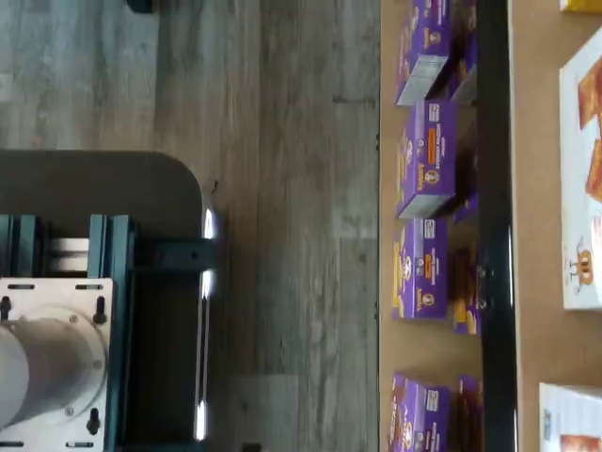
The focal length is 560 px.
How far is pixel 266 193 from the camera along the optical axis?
1.062 m

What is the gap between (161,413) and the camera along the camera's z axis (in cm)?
67.7

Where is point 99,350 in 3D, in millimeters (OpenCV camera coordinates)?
(-216, 118, 587)

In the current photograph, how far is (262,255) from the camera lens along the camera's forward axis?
3.423 ft

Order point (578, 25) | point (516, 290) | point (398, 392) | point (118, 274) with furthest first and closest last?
point (398, 392)
point (118, 274)
point (578, 25)
point (516, 290)

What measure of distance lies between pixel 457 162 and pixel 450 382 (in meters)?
0.367

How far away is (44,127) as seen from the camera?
1.079 m

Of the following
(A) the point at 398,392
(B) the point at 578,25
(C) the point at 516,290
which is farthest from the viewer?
(A) the point at 398,392

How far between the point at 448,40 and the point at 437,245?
302 millimetres

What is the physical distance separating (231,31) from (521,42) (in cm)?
86.5

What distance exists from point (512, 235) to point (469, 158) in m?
0.596

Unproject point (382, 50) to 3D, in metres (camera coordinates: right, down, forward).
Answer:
(0.135, -0.341, 1.046)

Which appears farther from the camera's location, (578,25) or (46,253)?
(46,253)

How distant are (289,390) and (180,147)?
19.37 inches

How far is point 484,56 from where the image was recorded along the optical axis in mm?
390

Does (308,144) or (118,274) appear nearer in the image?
(118,274)

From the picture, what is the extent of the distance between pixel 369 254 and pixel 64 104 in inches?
25.39

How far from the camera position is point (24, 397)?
1.464ft

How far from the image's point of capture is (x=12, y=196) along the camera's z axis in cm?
71.2

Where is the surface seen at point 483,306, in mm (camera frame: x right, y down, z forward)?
(114, 46, 369)

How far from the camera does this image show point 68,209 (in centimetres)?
70.9

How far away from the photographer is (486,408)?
0.366m

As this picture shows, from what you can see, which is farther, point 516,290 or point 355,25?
point 355,25
